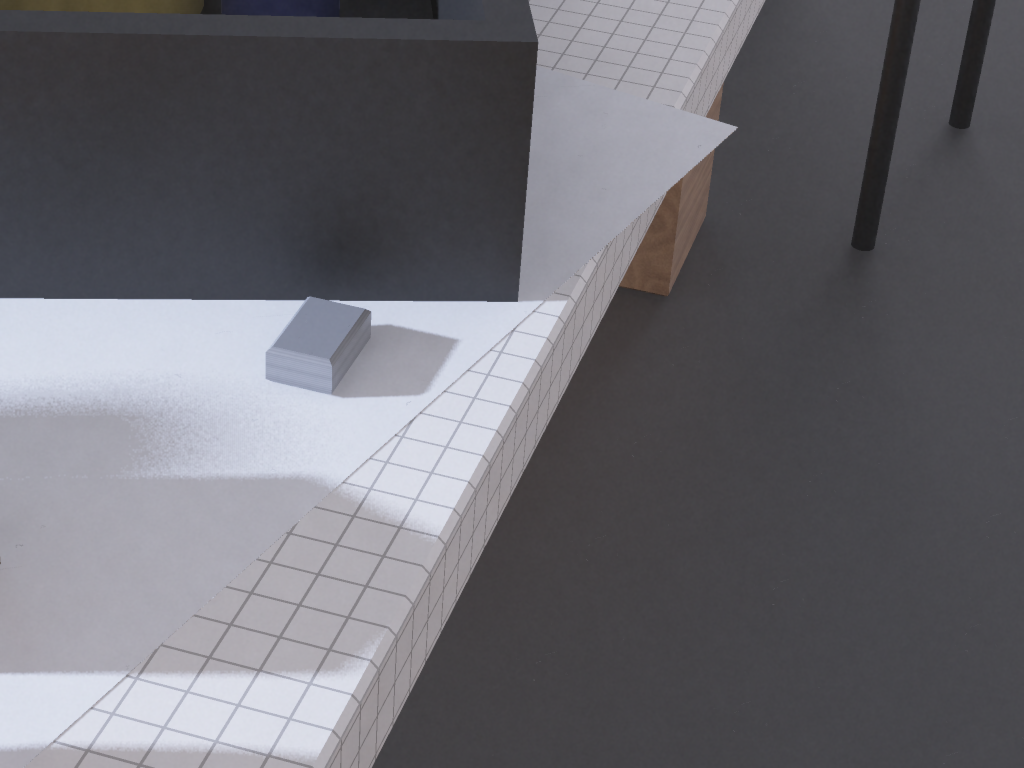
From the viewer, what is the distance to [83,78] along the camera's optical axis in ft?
1.675

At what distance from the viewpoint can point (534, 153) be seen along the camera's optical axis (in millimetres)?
628

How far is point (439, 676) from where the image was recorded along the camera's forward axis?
1.828 metres

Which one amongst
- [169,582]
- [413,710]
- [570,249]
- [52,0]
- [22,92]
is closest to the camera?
[169,582]

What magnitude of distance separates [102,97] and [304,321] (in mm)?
73

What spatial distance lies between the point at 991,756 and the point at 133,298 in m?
1.384

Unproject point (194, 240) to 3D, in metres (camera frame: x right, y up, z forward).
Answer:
(-0.081, 0.037, 0.539)

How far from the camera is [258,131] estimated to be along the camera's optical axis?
0.523 meters

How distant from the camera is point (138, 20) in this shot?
511 mm

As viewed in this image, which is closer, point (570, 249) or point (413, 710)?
point (570, 249)

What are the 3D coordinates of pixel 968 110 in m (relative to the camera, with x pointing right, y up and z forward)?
(0.599, 0.359, 2.764)

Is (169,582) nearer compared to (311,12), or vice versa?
(169,582)

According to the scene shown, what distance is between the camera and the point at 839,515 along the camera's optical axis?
2.058 metres

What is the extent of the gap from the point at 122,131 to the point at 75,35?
0.027 metres

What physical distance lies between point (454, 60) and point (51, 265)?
117 mm

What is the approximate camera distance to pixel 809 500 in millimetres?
2075

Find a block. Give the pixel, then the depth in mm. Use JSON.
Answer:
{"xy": [318, 345], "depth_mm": 515}

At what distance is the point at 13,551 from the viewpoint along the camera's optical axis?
459mm
